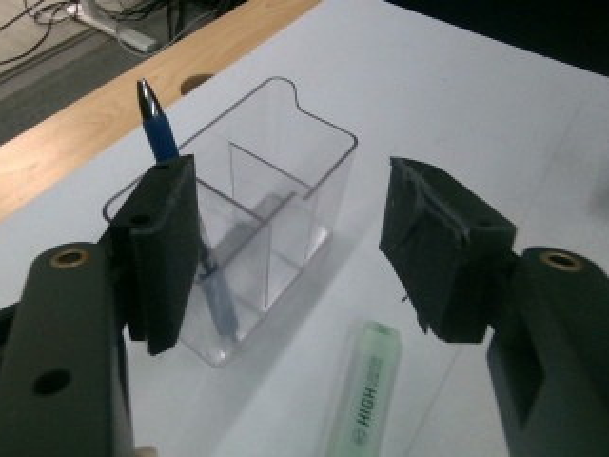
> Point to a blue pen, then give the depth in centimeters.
(164, 139), 17.2 cm
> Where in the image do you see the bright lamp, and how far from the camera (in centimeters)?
I can't find the bright lamp in this picture.
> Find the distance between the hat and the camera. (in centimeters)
I can't tell, because I don't see any hat.
